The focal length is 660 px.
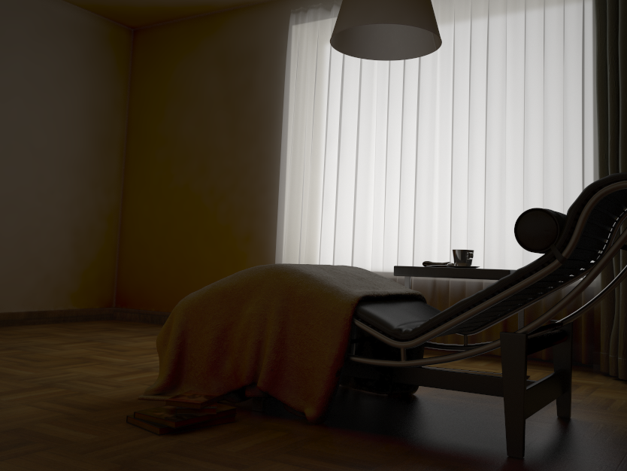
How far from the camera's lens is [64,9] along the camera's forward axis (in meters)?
5.13

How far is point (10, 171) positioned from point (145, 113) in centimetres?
121

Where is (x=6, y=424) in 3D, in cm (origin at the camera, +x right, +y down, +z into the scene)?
(-93, 57, 208)

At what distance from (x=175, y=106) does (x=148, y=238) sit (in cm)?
109

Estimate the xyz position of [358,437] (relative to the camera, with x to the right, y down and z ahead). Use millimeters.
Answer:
(136, 607, 2040)

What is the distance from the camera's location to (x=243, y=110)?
16.3 feet

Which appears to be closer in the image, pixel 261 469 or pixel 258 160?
pixel 261 469

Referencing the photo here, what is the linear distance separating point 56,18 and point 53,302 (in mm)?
2164

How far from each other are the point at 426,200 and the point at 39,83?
9.96 feet

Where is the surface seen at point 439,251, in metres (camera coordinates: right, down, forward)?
(0.76, 0.10, 3.99)

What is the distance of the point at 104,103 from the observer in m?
5.47

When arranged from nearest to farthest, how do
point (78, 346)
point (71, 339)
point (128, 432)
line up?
1. point (128, 432)
2. point (78, 346)
3. point (71, 339)

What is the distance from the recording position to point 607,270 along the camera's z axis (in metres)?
3.37

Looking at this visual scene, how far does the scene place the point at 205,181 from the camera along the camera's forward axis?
16.9 feet

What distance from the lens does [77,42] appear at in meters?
5.24

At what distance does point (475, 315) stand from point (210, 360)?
3.21ft

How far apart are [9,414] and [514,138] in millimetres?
2891

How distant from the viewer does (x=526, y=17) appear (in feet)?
12.3

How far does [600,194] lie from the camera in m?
1.79

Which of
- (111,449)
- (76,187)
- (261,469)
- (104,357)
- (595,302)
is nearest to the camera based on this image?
(261,469)

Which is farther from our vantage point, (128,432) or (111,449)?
(128,432)

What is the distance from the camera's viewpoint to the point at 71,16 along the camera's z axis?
5.19 meters
